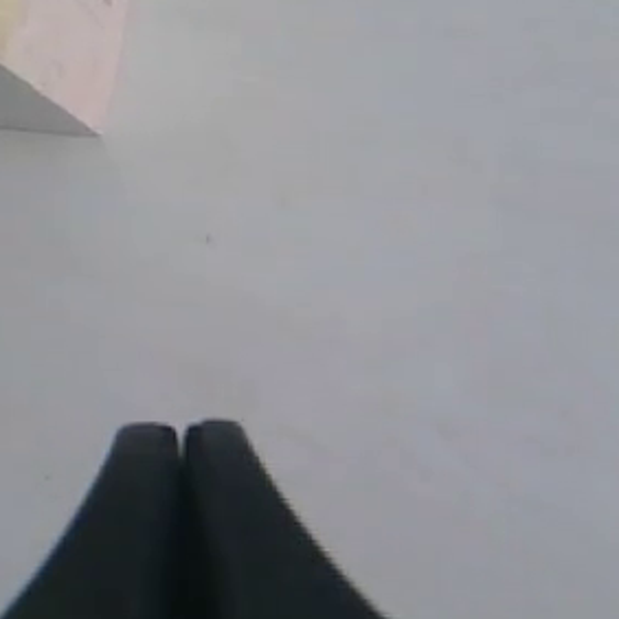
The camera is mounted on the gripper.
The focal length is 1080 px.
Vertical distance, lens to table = 346 mm
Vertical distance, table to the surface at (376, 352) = 0 mm
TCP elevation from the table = 228 mm
